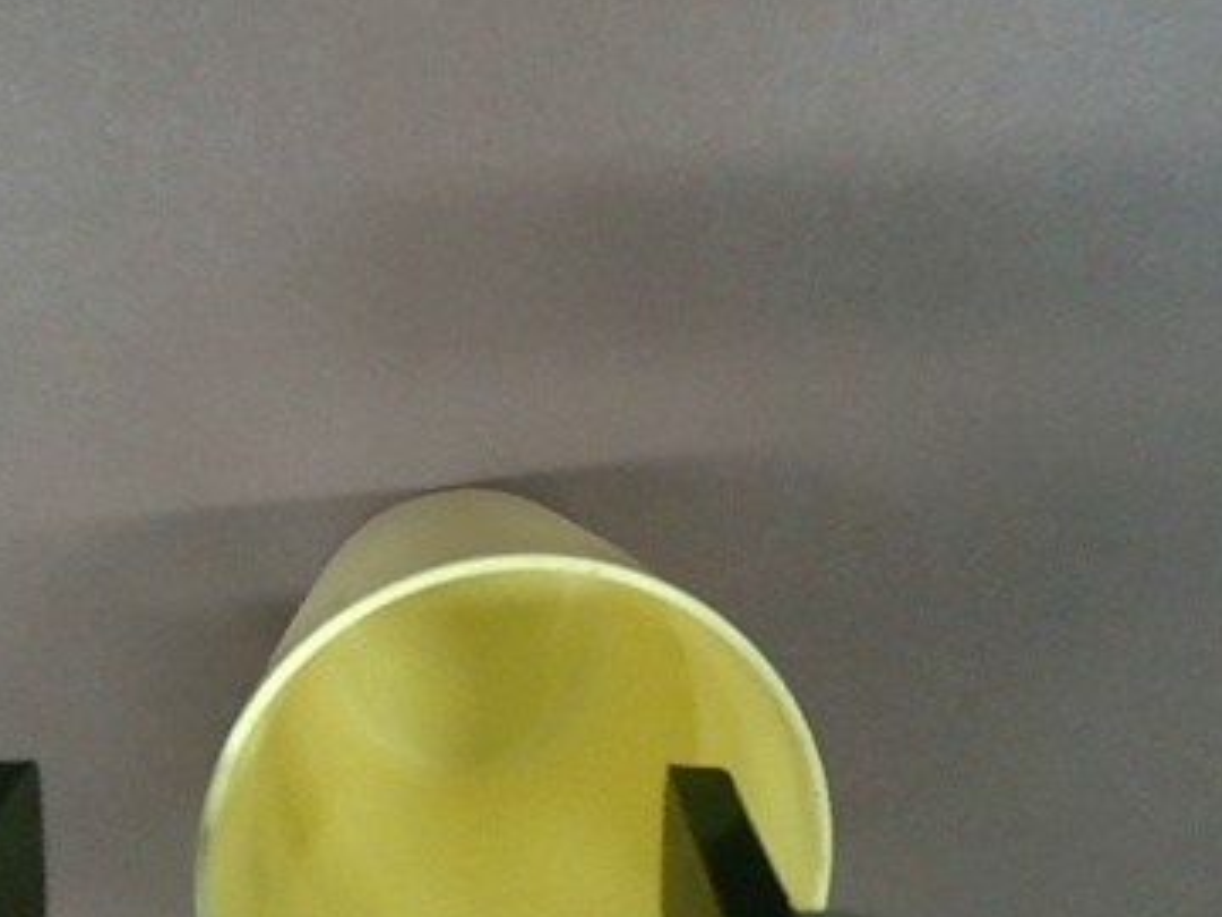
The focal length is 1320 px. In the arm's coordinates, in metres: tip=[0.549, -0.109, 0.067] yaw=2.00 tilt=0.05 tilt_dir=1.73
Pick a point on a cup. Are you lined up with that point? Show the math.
Cup: pixel (432, 813)
Going straight down, the gripper lands at: (355, 683)
Error right in the picture ≈ 0.013 m
Error up in the picture ≈ -0.019 m
Picture right, in the arm's axes = (cos(yaw), sin(yaw)) = (cos(2.00), sin(2.00)) = (-0.416, 0.909)
Picture up, in the arm's axes = (-sin(yaw), cos(yaw)) = (-0.909, -0.416)
Move = error right · picture right + error up · picture up = 0.013 · (-0.416, 0.909) + (-0.019) · (-0.909, -0.416) = (0.012, 0.020) m
Target = tip + move = (0.549, -0.109) + (0.012, 0.020) = (0.561, -0.089) m
Distance to move = √(0.012² + 0.020²) = 0.023 m
Lined up (within 0.02 m)? 0.023 ≥ 0.02, so no
